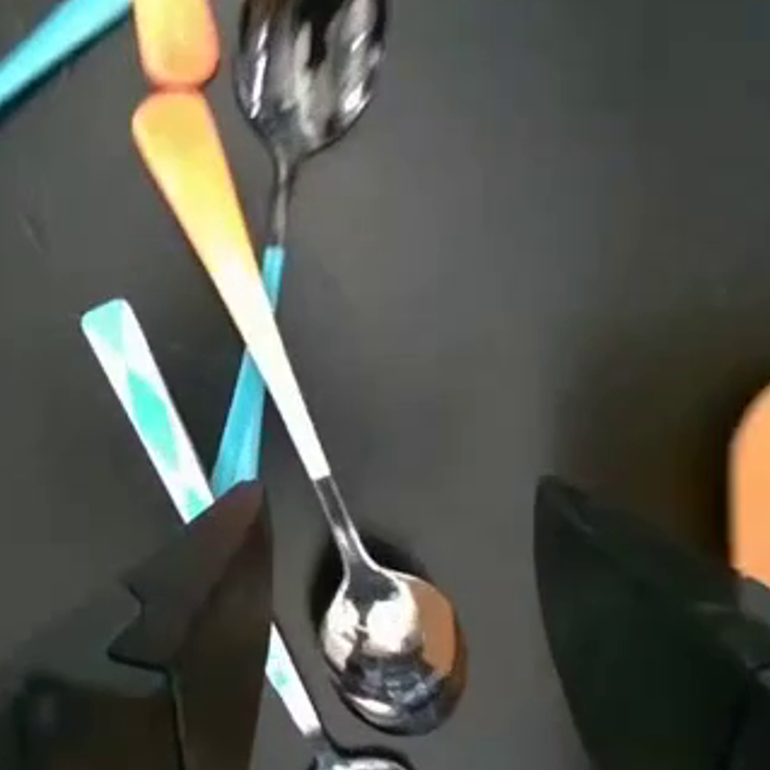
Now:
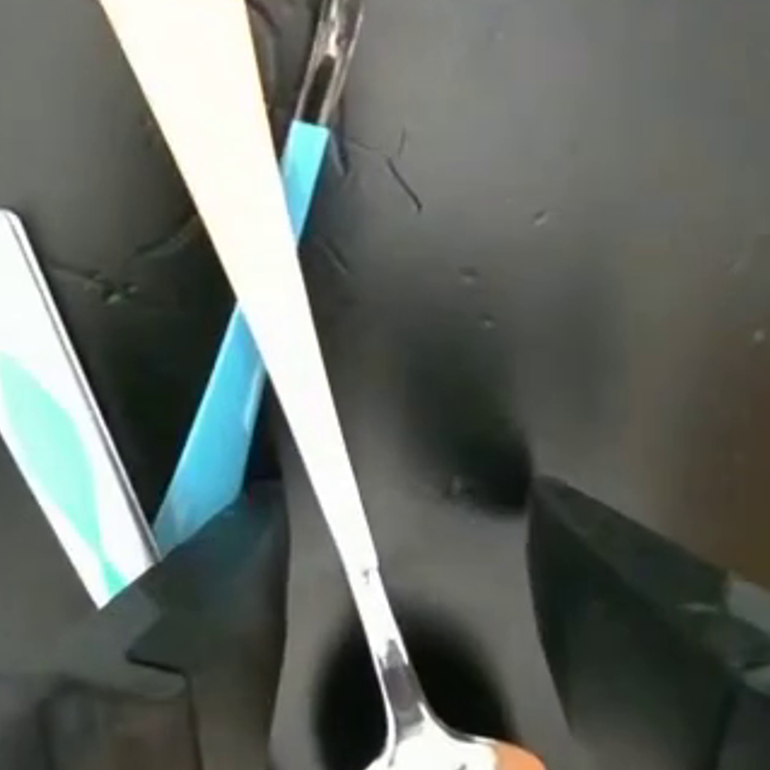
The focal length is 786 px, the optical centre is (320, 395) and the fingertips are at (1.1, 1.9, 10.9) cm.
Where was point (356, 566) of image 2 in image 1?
[318, 478]
